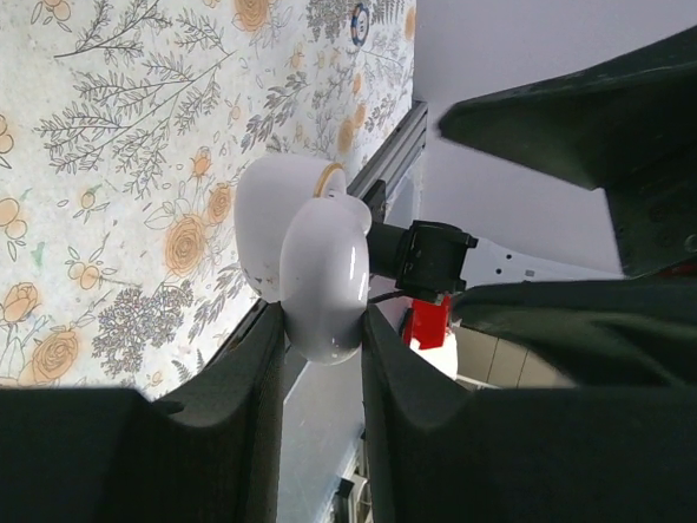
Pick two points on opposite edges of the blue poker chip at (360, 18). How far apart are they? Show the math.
Actual size ~ 3.8 cm
Opposite edges: (360, 4), (360, 45)
Apparent size = 45 - 4 = 41 px
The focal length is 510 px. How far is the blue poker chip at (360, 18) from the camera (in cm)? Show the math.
Depth = focal length * actual size / apparent size = 510 * 3.8 / 41 = 47.3 cm
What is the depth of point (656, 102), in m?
0.148
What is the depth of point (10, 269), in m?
0.225
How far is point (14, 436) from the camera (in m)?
0.032
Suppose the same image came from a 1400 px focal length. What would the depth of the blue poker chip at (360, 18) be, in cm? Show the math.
Depth = focal length * actual size / apparent size = 1400 * 3.8 / 41 = 129.8 cm
